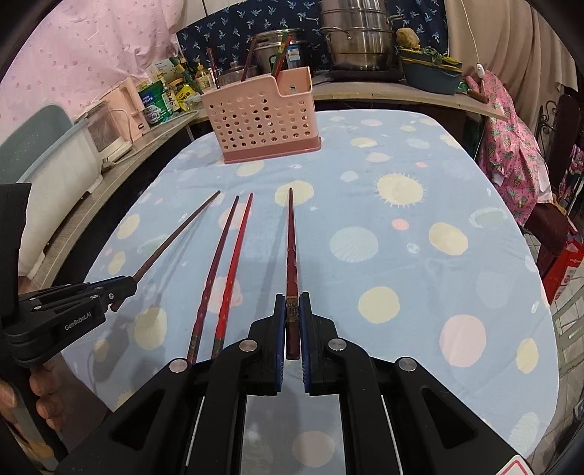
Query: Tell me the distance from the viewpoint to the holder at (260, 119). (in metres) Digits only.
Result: 0.328
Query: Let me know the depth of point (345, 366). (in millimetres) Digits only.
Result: 64
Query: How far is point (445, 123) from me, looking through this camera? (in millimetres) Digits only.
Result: 579
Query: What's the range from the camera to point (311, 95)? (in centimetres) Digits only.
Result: 29.9
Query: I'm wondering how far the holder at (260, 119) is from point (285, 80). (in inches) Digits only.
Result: 3.6
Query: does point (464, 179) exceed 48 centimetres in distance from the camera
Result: no
